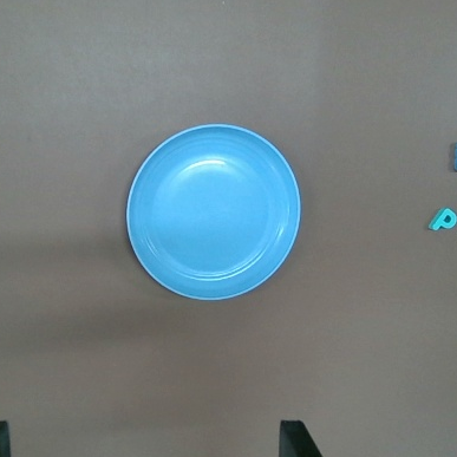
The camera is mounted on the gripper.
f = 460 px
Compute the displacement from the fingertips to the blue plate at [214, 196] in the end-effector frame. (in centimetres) Right: 5.5 cm, up: 10.0 cm, forward: 37.2 cm
